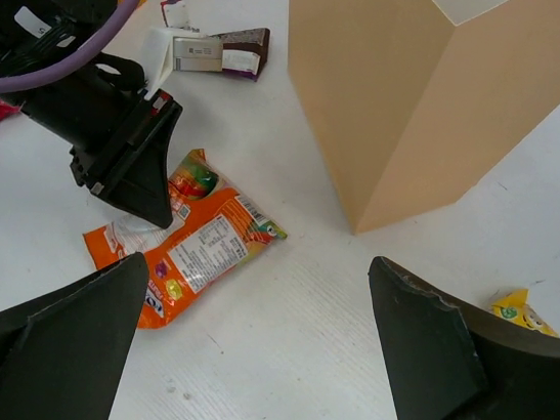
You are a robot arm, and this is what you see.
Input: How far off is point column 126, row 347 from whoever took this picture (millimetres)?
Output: I'd say 130 millimetres.
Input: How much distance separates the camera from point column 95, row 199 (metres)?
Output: 0.417 metres, roughly.
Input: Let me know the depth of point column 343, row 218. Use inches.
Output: It's roughly 15.7 inches from the lens.
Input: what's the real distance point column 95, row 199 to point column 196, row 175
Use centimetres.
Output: Best guess: 11.8 centimetres.
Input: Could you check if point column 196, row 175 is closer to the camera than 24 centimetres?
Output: no
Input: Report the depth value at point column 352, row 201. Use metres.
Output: The depth is 0.365 metres.
